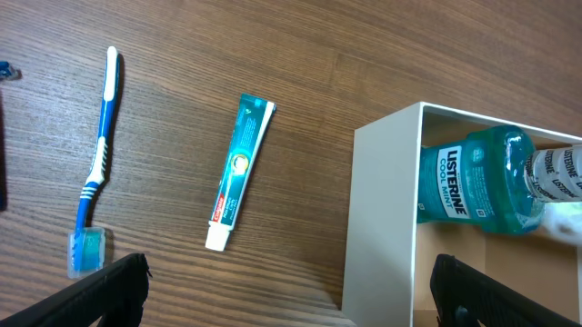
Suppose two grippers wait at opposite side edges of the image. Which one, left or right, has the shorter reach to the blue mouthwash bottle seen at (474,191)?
right
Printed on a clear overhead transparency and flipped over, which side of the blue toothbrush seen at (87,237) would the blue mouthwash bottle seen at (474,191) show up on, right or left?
left
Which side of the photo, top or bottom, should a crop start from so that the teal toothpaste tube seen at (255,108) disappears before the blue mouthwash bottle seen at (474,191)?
top
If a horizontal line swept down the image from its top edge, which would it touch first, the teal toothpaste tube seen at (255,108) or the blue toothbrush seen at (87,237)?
the teal toothpaste tube
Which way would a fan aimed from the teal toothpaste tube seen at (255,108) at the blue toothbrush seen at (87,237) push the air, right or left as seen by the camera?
left
